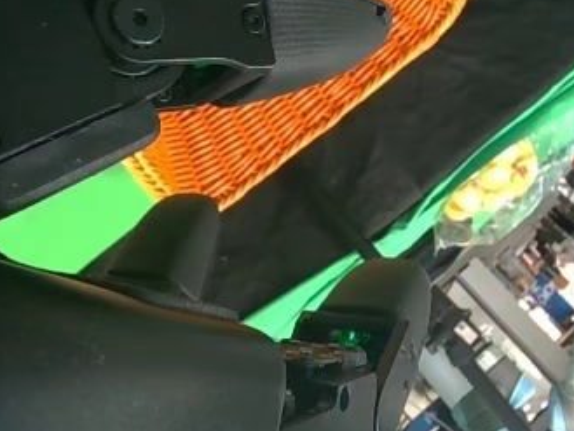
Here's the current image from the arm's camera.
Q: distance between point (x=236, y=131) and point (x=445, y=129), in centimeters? around 53.3 cm
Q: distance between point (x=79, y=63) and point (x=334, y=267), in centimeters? around 86.9 cm
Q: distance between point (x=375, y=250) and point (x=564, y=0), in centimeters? around 49.7 cm
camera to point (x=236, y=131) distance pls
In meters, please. around 0.516 m
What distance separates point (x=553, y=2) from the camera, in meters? around 1.015 m
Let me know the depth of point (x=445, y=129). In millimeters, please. around 973 mm
